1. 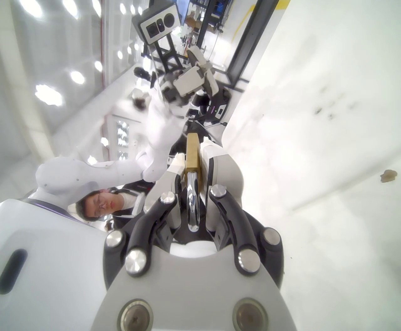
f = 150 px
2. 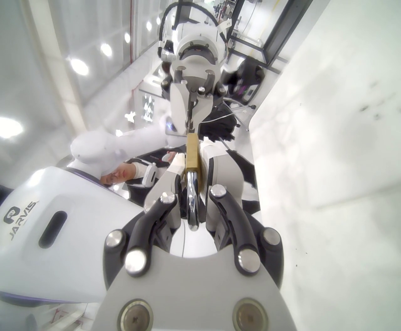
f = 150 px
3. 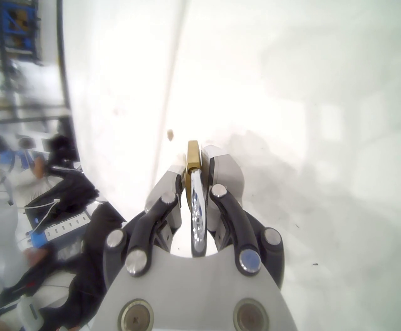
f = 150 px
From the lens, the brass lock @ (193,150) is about 4.1 inches away.
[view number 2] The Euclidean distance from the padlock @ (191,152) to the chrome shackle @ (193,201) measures 1.4 inches.
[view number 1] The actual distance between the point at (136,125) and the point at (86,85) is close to 64.6 inches.
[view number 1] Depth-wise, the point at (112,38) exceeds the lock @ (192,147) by 145.9 inches.
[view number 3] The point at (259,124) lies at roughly 4.6 inches from the camera.
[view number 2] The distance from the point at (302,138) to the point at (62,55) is 143.4 inches.
